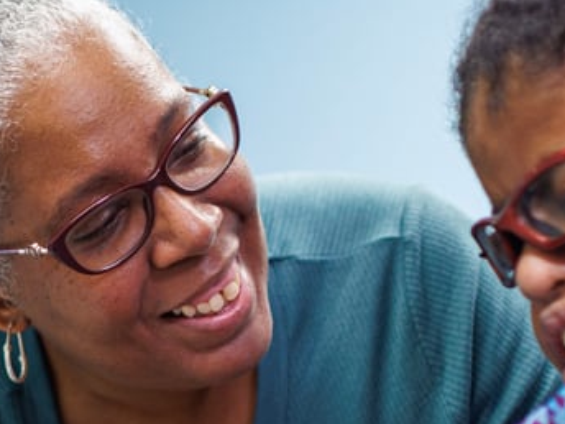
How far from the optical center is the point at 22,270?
147 cm

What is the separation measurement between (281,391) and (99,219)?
0.87 ft

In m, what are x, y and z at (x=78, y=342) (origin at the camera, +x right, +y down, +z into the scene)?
(-0.17, 0.11, 1.47)

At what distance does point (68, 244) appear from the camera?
1.42 meters

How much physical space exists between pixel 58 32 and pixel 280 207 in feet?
1.04

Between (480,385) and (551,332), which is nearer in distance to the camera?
(551,332)

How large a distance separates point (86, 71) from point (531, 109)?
0.52m

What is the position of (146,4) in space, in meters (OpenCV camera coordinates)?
(-0.26, -0.39, 3.29)

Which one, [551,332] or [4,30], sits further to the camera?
[4,30]

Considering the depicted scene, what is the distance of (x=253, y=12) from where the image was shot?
3.17 m

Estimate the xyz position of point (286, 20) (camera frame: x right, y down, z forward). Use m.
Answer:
(0.01, -0.34, 3.13)

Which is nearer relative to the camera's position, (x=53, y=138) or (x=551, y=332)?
(x=551, y=332)

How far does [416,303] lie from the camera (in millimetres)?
1541

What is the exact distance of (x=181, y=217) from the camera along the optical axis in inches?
54.5

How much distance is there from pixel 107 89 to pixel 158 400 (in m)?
0.31

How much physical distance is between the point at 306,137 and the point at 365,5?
251 millimetres

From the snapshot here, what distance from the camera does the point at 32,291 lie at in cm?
147

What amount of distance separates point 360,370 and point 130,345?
223 mm

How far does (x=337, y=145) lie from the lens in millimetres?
3002

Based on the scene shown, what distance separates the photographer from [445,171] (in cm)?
285

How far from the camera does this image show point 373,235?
159 cm
